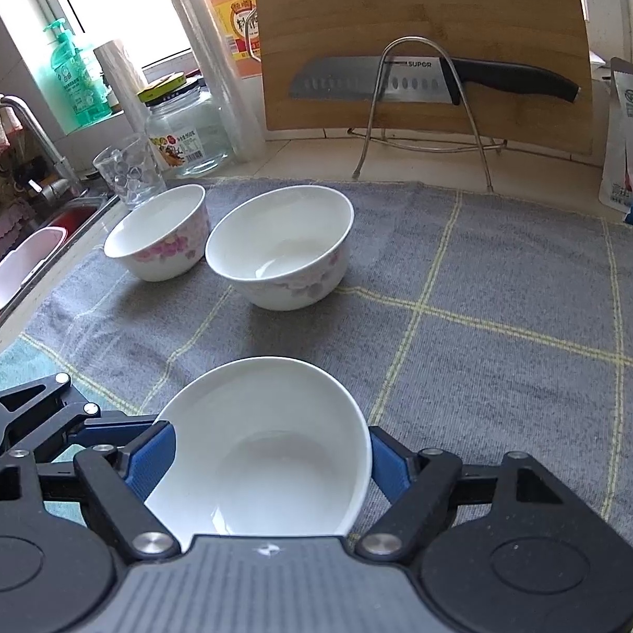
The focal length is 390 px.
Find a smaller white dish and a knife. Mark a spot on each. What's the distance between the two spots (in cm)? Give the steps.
Smaller white dish: pixel (167, 254), depth ~ 32.3 cm
Knife: pixel (332, 78), depth ~ 33.2 cm
Gap in the image plane ~ 25.2 cm
Depth gap = 33.2 - 32.3 = 0.9 cm
Total distance = sqrt(gap in the image plane**2 + depth gap**2) = sqrt(25.2**2 + 0.9**2) = 25.2 cm
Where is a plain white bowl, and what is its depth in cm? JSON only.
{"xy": [280, 247], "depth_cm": 32.0}
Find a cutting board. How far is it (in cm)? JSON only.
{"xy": [355, 16], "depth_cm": 28.4}
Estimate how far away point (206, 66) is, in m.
0.404
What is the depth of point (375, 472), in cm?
11.1
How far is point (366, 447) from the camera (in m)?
0.115
